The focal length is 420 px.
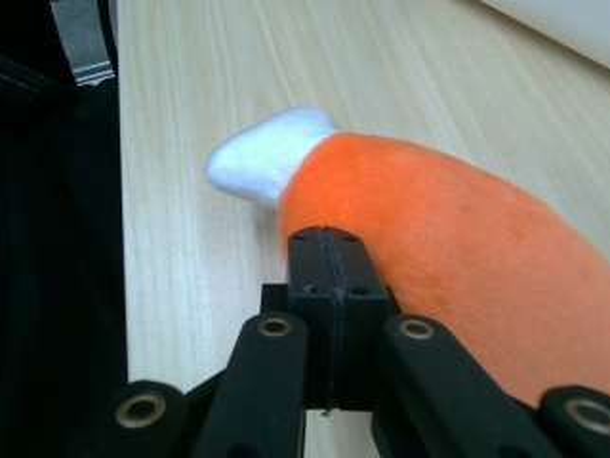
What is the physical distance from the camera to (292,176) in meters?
0.125

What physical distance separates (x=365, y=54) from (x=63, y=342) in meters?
0.213

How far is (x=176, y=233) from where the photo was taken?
0.544 ft

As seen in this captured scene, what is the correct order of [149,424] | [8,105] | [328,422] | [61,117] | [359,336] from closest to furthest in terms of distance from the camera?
[149,424], [359,336], [328,422], [8,105], [61,117]

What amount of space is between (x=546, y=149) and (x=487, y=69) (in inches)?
1.83

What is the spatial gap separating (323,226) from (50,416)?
0.186 metres

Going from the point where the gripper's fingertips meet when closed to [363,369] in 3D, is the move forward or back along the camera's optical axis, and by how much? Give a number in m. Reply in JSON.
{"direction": "back", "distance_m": 0.036}

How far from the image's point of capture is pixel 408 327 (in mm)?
72

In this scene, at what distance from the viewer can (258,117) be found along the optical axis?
188mm

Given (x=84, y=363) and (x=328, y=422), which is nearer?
(x=328, y=422)

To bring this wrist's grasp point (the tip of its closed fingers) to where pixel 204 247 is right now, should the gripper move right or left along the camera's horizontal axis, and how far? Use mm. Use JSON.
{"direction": "left", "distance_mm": 42}

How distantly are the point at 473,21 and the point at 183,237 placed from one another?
0.552ft

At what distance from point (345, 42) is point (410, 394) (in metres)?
0.183

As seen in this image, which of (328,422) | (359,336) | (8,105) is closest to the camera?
(359,336)

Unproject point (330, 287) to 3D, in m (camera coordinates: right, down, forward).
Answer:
(0.005, 0.011, 0.078)

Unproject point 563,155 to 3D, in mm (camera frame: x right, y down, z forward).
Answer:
(99, -28, 166)

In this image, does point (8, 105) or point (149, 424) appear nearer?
point (149, 424)

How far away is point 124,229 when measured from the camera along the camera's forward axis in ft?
0.552

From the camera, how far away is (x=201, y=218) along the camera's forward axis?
0.550 feet

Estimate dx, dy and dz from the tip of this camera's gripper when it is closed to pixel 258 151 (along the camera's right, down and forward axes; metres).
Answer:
(-0.017, -0.031, 0.018)

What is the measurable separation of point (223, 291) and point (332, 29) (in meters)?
0.141

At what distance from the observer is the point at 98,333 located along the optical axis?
225 millimetres

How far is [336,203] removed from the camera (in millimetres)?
110

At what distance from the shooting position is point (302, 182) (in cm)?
12.1

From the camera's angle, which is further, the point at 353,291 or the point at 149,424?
the point at 353,291

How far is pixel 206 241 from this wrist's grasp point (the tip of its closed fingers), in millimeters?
65

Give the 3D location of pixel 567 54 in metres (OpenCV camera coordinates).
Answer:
(0.114, -0.076, 0.187)
